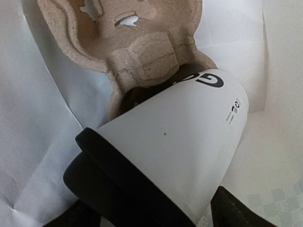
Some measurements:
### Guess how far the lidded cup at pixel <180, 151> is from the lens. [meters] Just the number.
0.069

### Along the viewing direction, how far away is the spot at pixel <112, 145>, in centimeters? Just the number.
6.4

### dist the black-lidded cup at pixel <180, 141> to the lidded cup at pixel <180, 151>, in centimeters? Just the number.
0.5

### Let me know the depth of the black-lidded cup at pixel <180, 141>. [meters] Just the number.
0.072

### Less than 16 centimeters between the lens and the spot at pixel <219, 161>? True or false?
true

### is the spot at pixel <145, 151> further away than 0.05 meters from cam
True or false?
true

